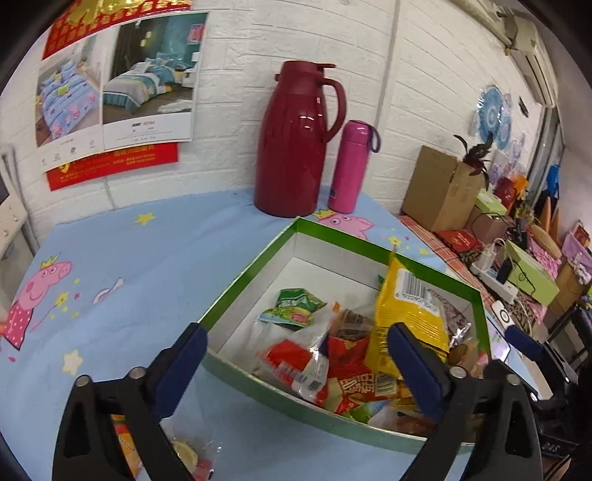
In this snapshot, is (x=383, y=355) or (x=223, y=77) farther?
(x=223, y=77)

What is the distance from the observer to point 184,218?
390 millimetres

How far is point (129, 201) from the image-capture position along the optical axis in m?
0.40

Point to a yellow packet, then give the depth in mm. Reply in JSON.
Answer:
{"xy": [411, 315], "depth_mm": 134}

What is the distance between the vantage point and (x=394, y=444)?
12.9cm

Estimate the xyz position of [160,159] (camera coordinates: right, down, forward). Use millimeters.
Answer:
(-277, -204, 368)

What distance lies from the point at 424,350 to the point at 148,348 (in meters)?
0.25

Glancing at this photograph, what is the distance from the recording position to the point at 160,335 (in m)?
0.21

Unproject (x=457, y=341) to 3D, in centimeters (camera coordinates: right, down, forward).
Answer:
(16.0, 8.1, 17.5)

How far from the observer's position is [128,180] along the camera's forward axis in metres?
0.37

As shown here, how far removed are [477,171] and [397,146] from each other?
0.828 ft

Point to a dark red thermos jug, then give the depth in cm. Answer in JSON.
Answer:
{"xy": [292, 148], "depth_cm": 36.3}

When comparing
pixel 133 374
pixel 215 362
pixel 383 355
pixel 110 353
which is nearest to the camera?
pixel 133 374

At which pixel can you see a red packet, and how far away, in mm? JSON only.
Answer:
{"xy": [352, 374], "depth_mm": 149}

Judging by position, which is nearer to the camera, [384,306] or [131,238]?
[384,306]

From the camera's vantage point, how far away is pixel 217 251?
1.092 feet

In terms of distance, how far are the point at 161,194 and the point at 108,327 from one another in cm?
33.2

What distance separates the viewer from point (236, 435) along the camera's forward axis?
15.1 centimetres

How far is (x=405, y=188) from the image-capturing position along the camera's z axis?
0.69m

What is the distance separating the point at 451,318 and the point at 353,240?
6.01 inches

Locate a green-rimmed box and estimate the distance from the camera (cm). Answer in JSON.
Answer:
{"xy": [255, 265], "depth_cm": 23.0}
